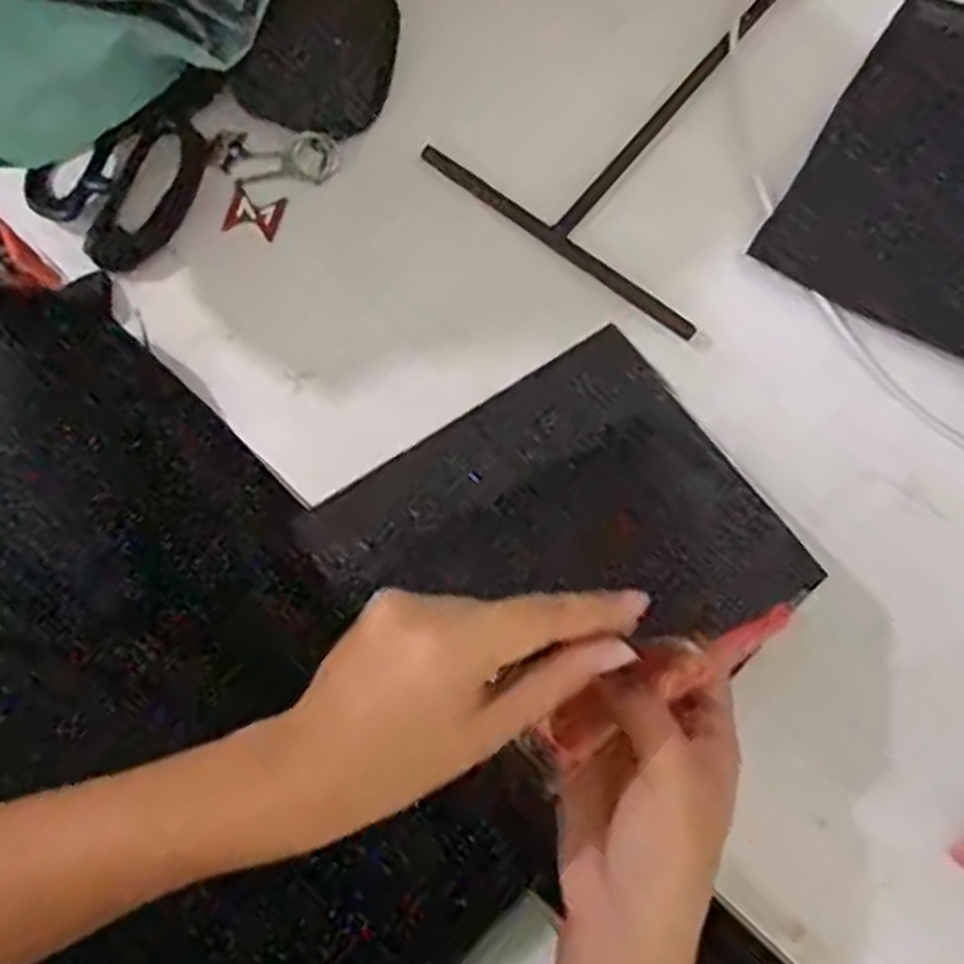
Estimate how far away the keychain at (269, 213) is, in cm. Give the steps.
Opposite edges: (215, 158), (341, 158)
Physical size ~ 7.0 cm
Size in pixels = 341 - 215 = 126 px
Focal length ~ 930 px
Distance from the camera = focal length * physical size / size in pixels = 930 * 7.0 / 126 = 51.7 cm
